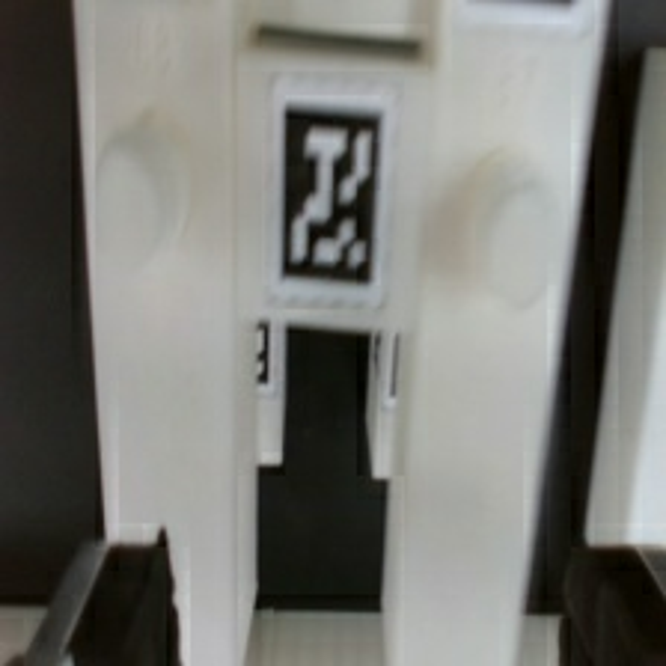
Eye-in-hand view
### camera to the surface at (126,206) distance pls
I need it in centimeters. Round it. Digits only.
9

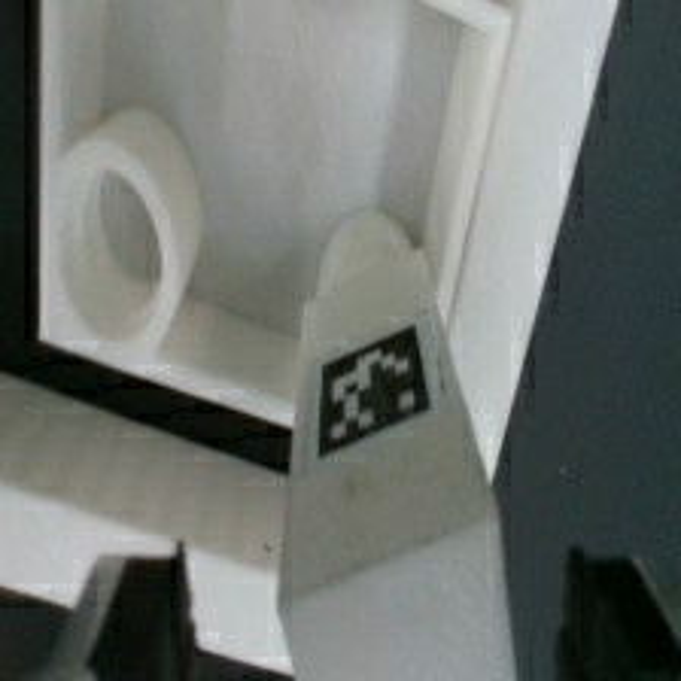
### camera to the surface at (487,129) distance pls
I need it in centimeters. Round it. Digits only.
12

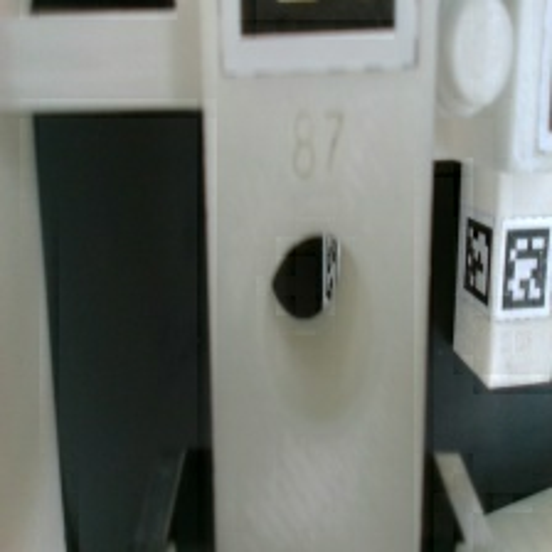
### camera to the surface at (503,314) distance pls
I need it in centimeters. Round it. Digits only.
17

